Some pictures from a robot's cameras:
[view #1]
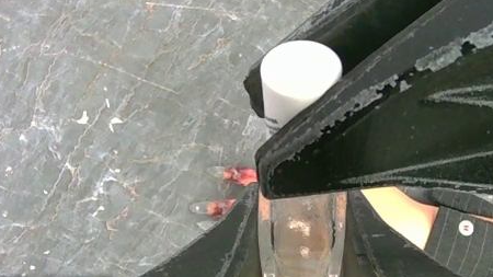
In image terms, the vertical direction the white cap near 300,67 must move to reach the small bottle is down.
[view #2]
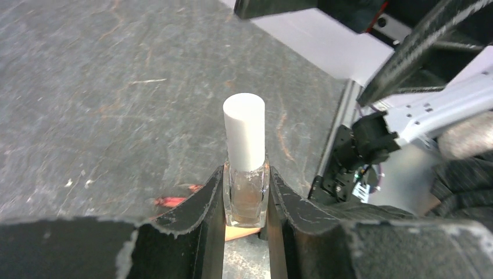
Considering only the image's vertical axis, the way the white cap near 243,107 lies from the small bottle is up.
